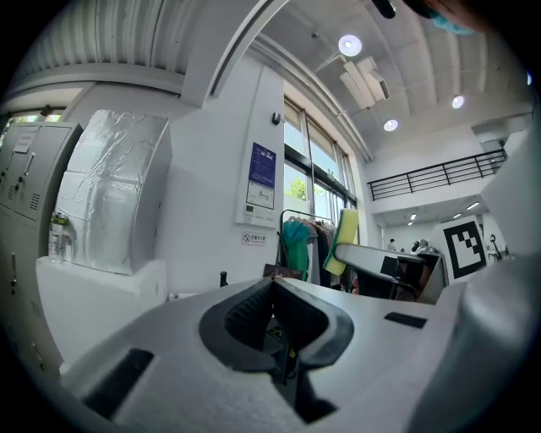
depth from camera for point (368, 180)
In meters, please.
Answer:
The picture puts point (368, 180) at a depth of 4.47 m.
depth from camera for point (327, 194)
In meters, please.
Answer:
The picture puts point (327, 194) at a depth of 2.66 m.
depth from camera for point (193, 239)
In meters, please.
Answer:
The picture puts point (193, 239) at a depth of 0.81 m.
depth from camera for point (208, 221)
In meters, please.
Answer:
The picture puts point (208, 221) at a depth of 0.90 m.
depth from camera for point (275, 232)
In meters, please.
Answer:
The picture puts point (275, 232) at a depth of 1.25 m.
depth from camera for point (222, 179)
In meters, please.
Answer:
The picture puts point (222, 179) at a depth of 1.01 m.
